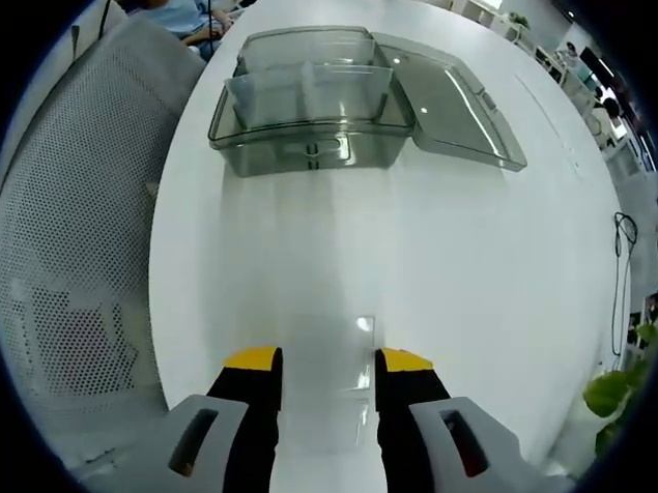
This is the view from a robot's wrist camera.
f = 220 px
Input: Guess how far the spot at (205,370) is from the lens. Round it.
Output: 11 centimeters
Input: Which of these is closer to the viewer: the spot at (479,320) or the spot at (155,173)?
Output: the spot at (479,320)
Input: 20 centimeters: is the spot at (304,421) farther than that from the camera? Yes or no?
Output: no
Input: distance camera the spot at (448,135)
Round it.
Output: 12 centimeters
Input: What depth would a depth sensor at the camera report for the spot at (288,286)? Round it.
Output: 13 centimeters
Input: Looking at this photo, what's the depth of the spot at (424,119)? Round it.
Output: 12 centimeters
